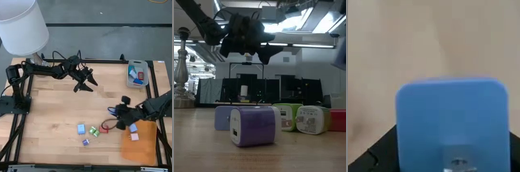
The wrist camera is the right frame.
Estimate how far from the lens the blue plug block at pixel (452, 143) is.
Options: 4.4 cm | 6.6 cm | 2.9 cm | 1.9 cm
6.6 cm
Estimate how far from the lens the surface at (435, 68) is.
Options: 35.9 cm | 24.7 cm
24.7 cm
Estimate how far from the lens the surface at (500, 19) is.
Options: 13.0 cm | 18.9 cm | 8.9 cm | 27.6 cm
27.6 cm
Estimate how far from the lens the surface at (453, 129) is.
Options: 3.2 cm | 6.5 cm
6.5 cm
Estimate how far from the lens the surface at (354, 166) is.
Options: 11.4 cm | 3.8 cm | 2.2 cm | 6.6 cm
6.6 cm
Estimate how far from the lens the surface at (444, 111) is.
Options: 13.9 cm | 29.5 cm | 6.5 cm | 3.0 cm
6.5 cm
